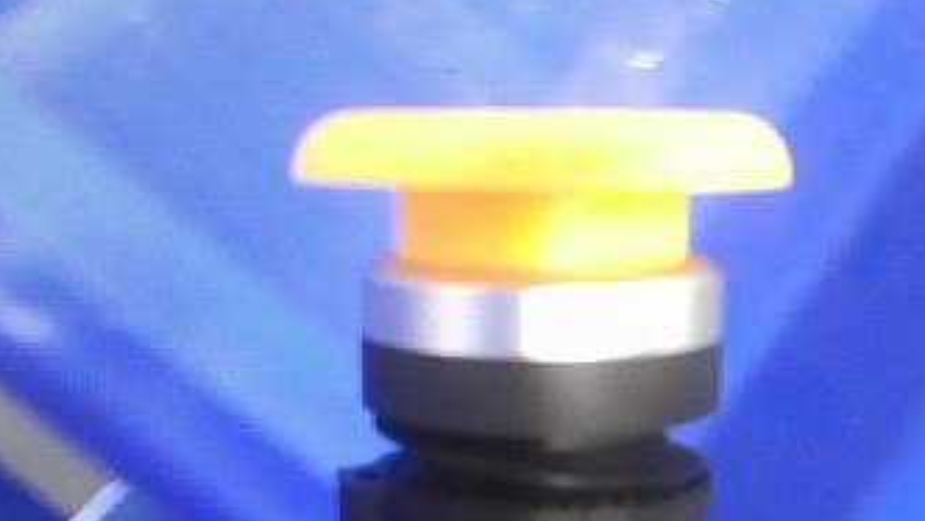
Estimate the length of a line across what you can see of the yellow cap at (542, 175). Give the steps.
Physical size ~ 1.2 cm
Edge pixels: (542, 110), (544, 280)
Apparent size = sqrt((544 - 542)**2 + (280 - 110)**2) = 170 px
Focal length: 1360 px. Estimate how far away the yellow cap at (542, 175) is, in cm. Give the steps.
Distance from the camera = focal length * physical size / apparent size = 1360 * 1.2 / 170 = 9.6 cm
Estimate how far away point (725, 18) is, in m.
0.423
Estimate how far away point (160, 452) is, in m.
0.193
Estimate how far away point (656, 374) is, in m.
0.097
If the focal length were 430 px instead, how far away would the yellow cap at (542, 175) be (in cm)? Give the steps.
Distance from the camera = focal length * physical size / apparent size = 430 * 1.2 / 170 = 3.0 cm
